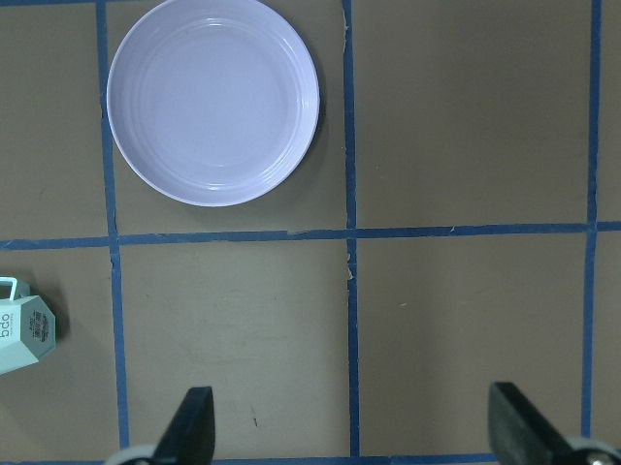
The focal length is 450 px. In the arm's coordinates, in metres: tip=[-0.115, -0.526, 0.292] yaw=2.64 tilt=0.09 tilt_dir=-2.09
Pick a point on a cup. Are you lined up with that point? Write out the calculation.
Cup: pixel (21, 334)
Going straight down, the gripper lands at: (327, 283)
Error right in the picture: about -0.281 m
Error up in the picture: about -0.033 m
Picture right, in the arm's axes = (cos(yaw), sin(yaw)) = (cos(2.64), sin(2.64)) = (-0.877, 0.481)
Picture up, in the arm's axes = (-sin(yaw), cos(yaw)) = (-0.481, -0.877)
Move = error right * picture right + error up * picture up = -0.281 * (-0.877, 0.481) + (-0.033) * (-0.481, -0.877) = (0.262, -0.106) m
Goal = tip + move = (-0.115, -0.526) + (0.262, -0.106) = (0.147, -0.632) m
Length of the move = sqrt(0.262^2 + (-0.106)^2) = 0.283 m
Lined up (within 0.02 m)? 0.283 >= 0.02, so no
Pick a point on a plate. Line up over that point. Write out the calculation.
Plate: pixel (213, 100)
Going straight down, the gripper lands at: (327, 283)
Error right in the picture: about -0.110 m
Error up in the picture: about 0.187 m
Picture right, in the arm's axes = (cos(yaw), sin(yaw)) = (cos(2.64), sin(2.64)) = (-0.877, 0.481)
Picture up, in the arm's axes = (-sin(yaw), cos(yaw)) = (-0.481, -0.877)
Move = error right * picture right + error up * picture up = -0.110 * (-0.877, 0.481) + 0.187 * (-0.481, -0.877) = (0.007, -0.217) m
Goal = tip + move = (-0.115, -0.526) + (0.007, -0.217) = (-0.108, -0.743) m
Length of the move = sqrt(0.007^2 + (-0.217)^2) = 0.217 m
Lined up before the move (within 0.02 m)? 0.217 >= 0.02, so no
